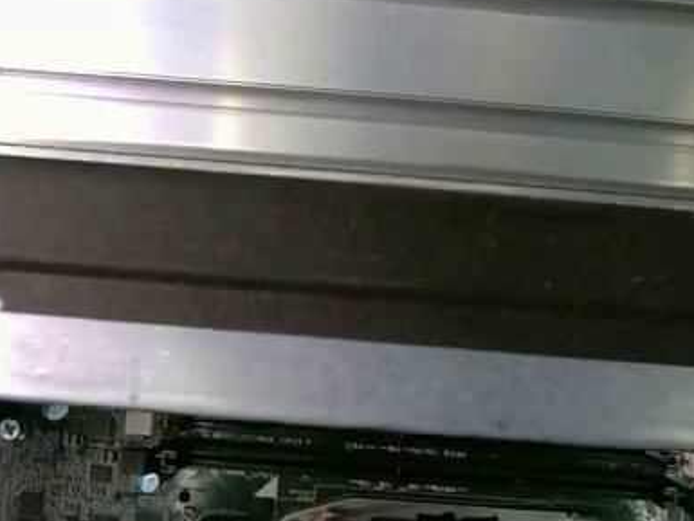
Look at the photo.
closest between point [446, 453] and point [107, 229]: point [107, 229]
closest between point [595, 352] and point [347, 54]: point [595, 352]
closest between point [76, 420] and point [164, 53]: point [76, 420]
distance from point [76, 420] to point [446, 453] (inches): 4.1
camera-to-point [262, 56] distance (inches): 9.4
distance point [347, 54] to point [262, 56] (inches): 1.1
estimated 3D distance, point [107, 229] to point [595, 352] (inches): 1.5
